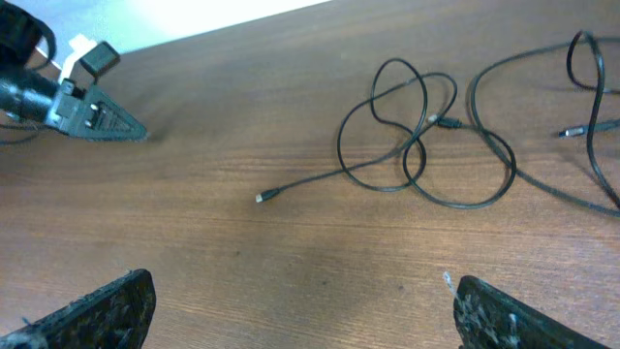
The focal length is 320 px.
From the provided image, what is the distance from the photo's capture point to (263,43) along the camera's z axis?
0.60m

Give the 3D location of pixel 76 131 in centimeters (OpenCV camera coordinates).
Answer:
(-27.1, -4.9, 36.5)

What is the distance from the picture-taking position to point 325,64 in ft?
1.60

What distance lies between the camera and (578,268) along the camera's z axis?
0.748 feet

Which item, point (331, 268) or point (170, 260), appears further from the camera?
point (170, 260)

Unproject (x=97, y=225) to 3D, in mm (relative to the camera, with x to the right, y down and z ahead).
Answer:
(-298, 74, 443)

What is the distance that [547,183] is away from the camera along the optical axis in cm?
26.9

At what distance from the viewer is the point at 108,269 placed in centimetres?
38.5

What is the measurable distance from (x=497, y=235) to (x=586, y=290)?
64 mm

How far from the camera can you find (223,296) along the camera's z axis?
311 mm

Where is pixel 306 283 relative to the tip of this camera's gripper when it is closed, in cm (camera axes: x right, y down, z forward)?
(0.0, 6.7, 19.6)

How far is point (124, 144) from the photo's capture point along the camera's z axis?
549 millimetres

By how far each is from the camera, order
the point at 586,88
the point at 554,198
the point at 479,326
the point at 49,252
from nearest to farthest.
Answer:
the point at 479,326
the point at 554,198
the point at 586,88
the point at 49,252

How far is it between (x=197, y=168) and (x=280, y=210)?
0.16 meters

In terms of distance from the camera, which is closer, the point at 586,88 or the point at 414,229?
the point at 414,229

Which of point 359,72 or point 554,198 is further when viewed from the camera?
point 359,72

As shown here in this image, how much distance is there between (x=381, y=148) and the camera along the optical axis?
0.35 metres

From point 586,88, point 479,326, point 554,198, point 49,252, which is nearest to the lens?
point 479,326

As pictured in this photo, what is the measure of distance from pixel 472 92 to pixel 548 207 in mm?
155

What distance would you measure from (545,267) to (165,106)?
0.60m

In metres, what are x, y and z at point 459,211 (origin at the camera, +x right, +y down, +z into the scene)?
(0.137, 0.034, 0.281)

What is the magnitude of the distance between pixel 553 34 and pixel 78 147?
778 mm

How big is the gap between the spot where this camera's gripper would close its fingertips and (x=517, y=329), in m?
0.05

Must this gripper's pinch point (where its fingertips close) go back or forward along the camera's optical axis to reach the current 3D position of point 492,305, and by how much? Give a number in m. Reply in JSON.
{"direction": "back", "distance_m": 0.018}

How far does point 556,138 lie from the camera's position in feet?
0.95

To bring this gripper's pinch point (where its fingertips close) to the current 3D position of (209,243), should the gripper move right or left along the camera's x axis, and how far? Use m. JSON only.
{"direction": "left", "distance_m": 0.110}

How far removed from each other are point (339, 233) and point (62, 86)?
366 mm
